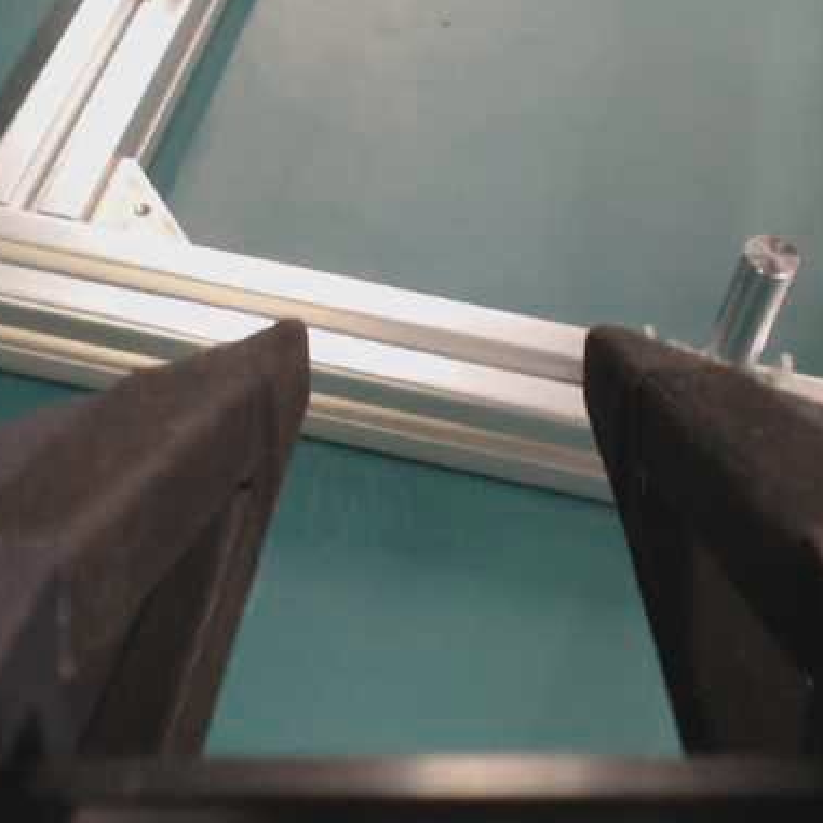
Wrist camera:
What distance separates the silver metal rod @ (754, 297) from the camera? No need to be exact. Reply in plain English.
Along the camera's viewing axis, the silver metal rod @ (754, 297) is 297 mm out.
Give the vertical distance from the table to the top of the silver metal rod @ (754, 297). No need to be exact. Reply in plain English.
The top of the silver metal rod @ (754, 297) is 81 mm above the table.
